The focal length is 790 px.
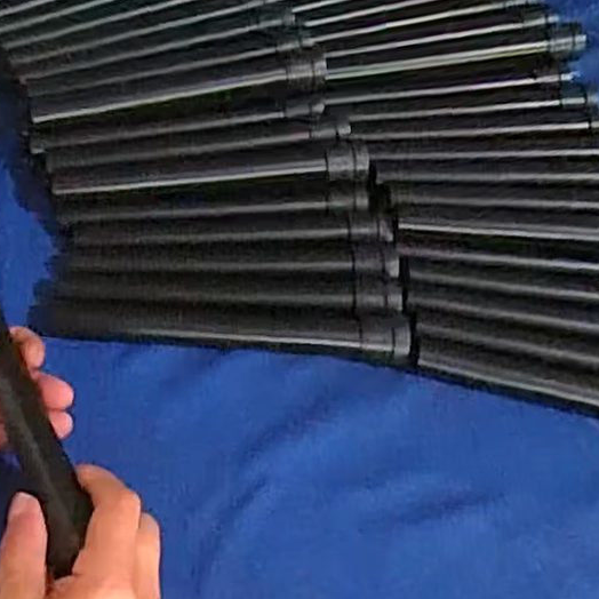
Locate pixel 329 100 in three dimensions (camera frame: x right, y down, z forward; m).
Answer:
(0.024, -0.168, 0.663)

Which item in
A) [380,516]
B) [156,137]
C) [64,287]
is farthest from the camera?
[156,137]

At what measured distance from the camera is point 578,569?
1.630 ft

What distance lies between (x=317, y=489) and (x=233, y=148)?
0.905 ft

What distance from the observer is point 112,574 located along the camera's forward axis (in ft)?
1.15

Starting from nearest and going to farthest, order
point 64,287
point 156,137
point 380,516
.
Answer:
point 380,516 < point 64,287 < point 156,137

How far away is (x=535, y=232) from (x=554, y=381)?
12.2 cm

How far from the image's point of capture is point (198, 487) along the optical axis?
47.3cm

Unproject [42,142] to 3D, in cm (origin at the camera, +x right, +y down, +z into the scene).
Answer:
(-20.0, -12.2, 59.3)

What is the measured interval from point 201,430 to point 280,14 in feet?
1.25

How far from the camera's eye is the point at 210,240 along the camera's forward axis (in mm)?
588

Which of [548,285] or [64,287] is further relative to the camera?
[548,285]

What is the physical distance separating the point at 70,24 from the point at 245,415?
0.37 meters

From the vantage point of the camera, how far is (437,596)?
0.47 m

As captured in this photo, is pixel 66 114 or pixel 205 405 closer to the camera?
pixel 205 405

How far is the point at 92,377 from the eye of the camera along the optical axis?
19.96 inches

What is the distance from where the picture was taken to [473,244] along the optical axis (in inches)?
24.52

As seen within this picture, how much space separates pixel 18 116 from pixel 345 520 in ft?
1.29

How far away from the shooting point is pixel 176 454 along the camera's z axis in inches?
19.08

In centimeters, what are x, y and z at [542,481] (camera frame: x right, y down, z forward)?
(15.1, 11.4, 52.7)

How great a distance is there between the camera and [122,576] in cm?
35.2

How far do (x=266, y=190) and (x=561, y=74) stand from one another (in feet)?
1.01
